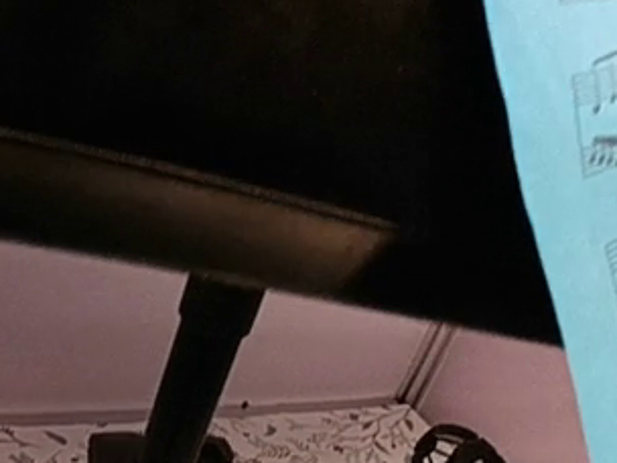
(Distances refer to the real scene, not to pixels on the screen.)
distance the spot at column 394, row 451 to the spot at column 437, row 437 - 42.8cm
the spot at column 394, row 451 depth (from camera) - 88.5cm
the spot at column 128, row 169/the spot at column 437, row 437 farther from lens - The spot at column 437, row 437
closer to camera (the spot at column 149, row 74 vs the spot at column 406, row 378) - The spot at column 149, row 74
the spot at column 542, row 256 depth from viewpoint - 14.2cm
